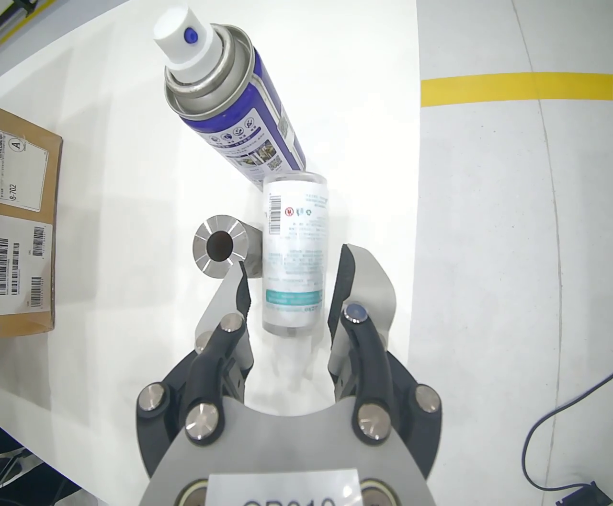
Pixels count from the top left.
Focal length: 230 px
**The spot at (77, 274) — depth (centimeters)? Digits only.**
24.1

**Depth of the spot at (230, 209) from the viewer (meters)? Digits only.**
0.195

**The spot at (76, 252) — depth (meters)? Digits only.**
0.243

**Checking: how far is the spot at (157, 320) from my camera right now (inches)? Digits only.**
8.2

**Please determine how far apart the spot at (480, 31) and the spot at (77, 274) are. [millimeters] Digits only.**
1267

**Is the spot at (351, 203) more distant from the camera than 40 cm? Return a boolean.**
False

